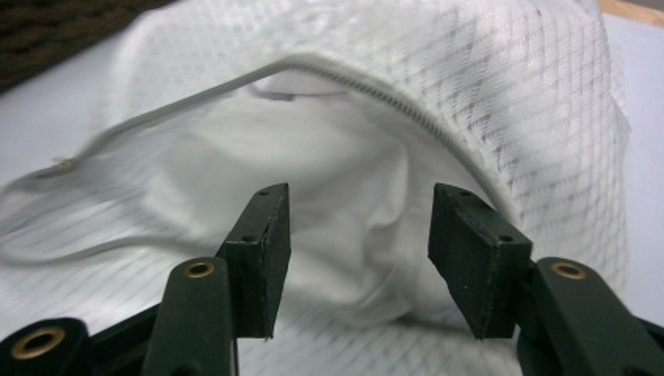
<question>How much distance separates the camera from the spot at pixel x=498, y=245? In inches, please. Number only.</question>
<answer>2.7</answer>
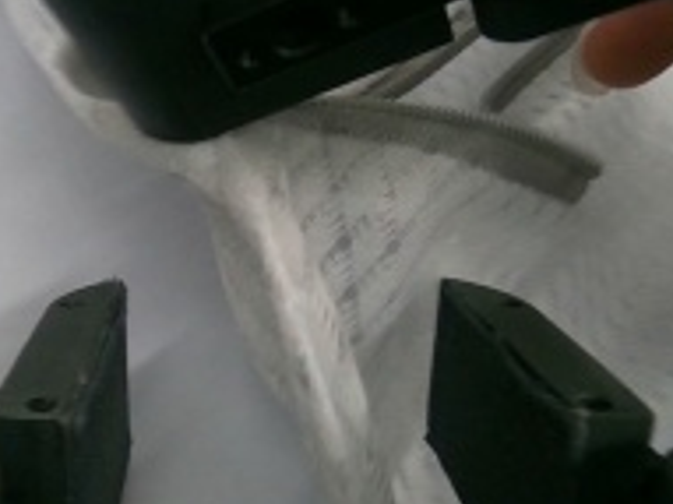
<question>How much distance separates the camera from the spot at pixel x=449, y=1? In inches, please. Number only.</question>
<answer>2.9</answer>
